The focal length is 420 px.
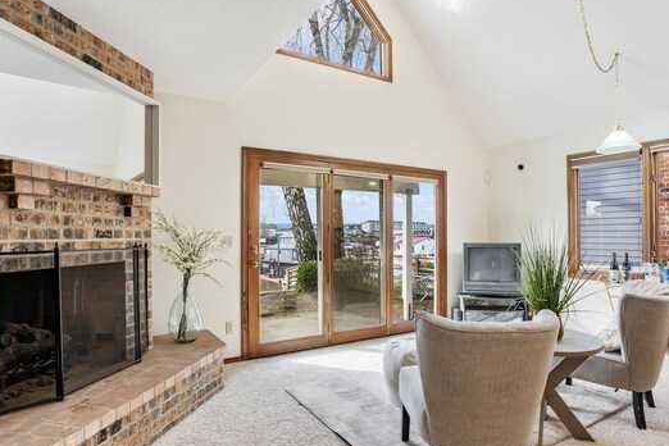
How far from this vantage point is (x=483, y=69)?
4.88m

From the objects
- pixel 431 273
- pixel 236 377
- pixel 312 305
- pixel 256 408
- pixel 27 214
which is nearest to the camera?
pixel 27 214

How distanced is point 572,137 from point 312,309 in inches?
142

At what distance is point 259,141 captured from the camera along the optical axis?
4.13 m

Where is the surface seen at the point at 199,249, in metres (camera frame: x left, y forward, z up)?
(1.06, 3.38, -0.21)

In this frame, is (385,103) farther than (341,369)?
Yes

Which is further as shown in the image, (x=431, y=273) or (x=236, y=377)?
(x=431, y=273)

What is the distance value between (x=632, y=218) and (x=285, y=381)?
390cm

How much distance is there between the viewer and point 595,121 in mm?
4543

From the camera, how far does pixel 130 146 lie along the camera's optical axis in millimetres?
2963

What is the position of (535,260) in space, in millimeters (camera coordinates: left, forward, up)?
(-1125, 2285, -212)

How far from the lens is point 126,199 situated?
9.65 ft

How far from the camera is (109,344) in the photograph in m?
2.71

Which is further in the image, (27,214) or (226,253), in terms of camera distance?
(226,253)

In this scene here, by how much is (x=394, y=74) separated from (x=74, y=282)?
394 cm

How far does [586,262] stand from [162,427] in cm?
464

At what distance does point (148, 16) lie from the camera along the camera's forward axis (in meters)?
2.50

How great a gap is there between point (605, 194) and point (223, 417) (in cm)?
445

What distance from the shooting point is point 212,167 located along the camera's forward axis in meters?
3.90

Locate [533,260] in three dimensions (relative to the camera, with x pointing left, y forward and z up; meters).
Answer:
(-1.12, 2.30, -0.21)

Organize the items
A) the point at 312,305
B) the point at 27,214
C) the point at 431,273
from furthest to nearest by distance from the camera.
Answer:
the point at 431,273 → the point at 312,305 → the point at 27,214

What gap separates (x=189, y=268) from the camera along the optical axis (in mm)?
3297

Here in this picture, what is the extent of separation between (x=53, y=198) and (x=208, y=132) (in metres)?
1.73
